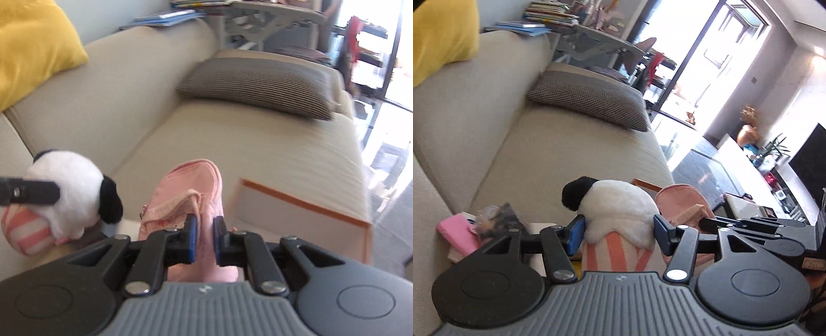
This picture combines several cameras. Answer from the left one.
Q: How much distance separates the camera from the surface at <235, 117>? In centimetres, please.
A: 67.6 centimetres
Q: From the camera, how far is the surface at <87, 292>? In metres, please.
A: 0.049 metres
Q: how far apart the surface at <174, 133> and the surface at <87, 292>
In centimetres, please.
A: 61.5 centimetres
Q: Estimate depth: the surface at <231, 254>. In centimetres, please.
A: 9.2 centimetres
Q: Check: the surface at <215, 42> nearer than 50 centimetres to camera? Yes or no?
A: no
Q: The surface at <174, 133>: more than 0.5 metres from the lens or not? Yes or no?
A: yes
